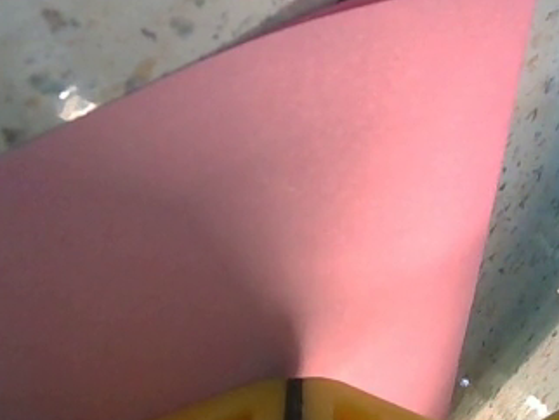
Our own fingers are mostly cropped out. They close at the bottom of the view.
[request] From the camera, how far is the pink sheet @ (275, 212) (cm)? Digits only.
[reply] 7.2
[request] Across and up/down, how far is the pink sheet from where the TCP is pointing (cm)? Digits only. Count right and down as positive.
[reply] -0.2, -3.5
